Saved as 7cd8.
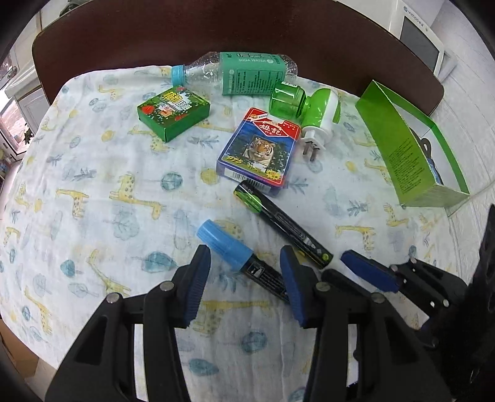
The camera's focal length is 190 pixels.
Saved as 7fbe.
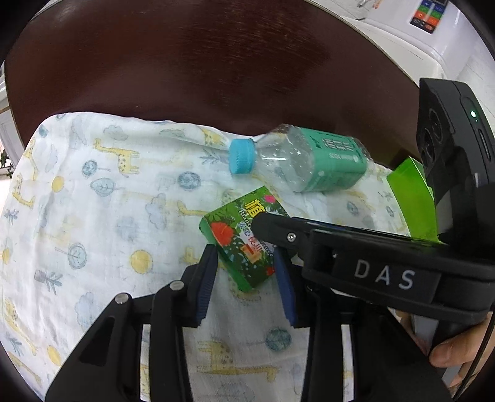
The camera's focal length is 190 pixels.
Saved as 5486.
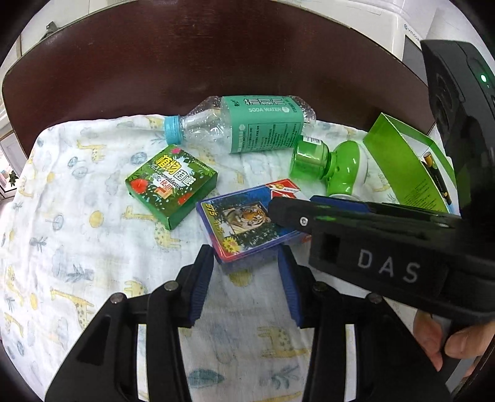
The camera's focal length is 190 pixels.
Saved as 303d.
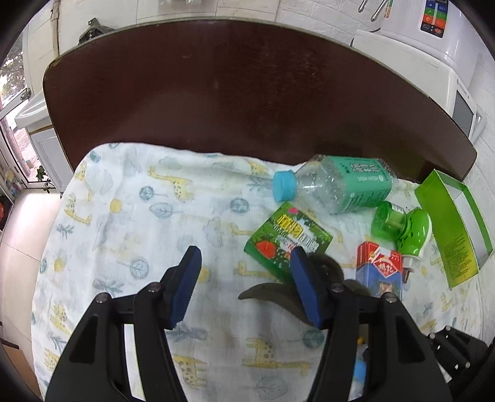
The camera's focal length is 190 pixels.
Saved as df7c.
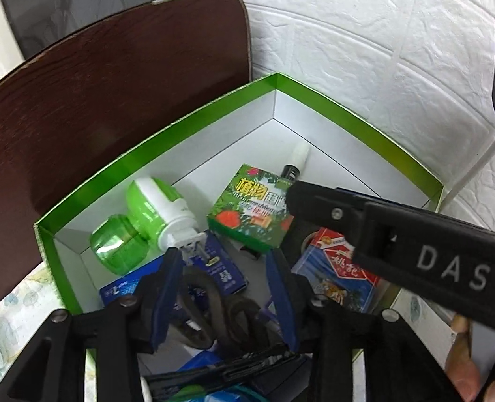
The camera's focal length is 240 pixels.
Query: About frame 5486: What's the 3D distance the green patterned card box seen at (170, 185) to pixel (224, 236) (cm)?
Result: 6.2
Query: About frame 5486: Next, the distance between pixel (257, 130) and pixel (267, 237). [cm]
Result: 9.7
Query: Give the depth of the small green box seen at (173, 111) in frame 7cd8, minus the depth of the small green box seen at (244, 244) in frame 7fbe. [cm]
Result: 4.4
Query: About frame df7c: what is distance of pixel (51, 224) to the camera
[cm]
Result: 14.1
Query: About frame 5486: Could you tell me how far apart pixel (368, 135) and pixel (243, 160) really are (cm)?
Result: 23.0
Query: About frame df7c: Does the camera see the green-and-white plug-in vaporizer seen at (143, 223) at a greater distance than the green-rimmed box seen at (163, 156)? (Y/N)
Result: N.
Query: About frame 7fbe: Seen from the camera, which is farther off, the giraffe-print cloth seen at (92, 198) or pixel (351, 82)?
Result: pixel (351, 82)
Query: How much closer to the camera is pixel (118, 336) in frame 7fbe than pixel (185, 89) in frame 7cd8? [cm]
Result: 13.8
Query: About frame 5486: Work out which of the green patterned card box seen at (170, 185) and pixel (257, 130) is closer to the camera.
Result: green patterned card box seen at (170, 185)
